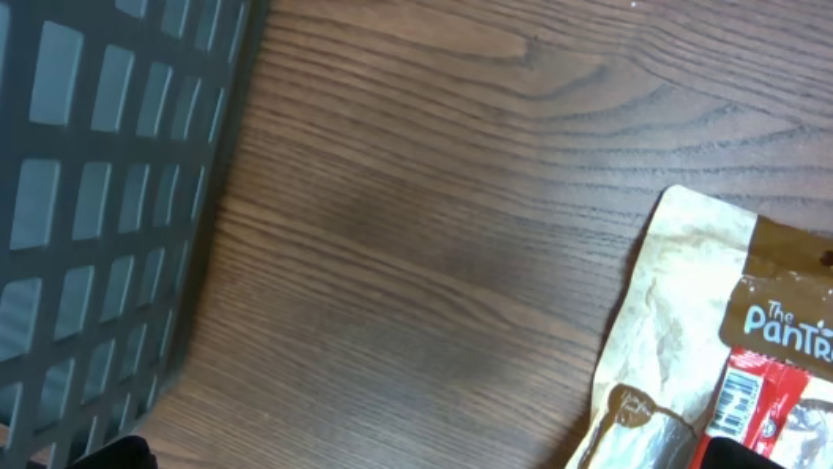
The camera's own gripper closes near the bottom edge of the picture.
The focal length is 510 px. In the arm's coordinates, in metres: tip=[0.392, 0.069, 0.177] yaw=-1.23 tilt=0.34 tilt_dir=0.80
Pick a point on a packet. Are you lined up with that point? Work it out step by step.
Packet: at (765, 292)
Spot straight below the gripper: (469, 299)
Error right in the picture ≈ 0.135 m
Error up in the picture ≈ 0.012 m
Picture right, in the arm's axes = (cos(yaw), sin(yaw)) = (cos(-1.23), sin(-1.23)) = (0.334, -0.942)
Picture up, in the arm's axes = (-sin(yaw), cos(yaw)) = (0.942, 0.334)
Move = error right × picture right + error up × picture up = 0.135 × (0.334, -0.942) + 0.012 × (0.942, 0.334) = (0.056, -0.123) m
Target = tip + move = (0.392, 0.069) + (0.056, -0.123) = (0.448, -0.054) m
Distance to move = √(0.056² + (-0.123)²) = 0.135 m
Lined up (within 0.02 m)? 0.135 ≥ 0.02, so no
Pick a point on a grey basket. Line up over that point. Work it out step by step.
Grey basket: at (74, 92)
Spot straight below the gripper: (469, 299)
Error right in the picture ≈ -0.101 m
Error up in the picture ≈ 0.077 m
Picture right, in the arm's axes = (cos(yaw), sin(yaw)) = (cos(-1.23), sin(-1.23)) = (0.334, -0.942)
Picture up, in the arm's axes = (-sin(yaw), cos(yaw)) = (0.942, 0.334)
Move = error right × picture right + error up × picture up = -0.101 × (0.334, -0.942) + 0.077 × (0.942, 0.334) = (0.039, 0.121) m
Target = tip + move = (0.392, 0.069) + (0.039, 0.121) = (0.431, 0.190) m
Distance to move = √(0.039² + 0.121²) = 0.127 m
Already lined up (within 0.02 m)? 0.127 ≥ 0.02, so no
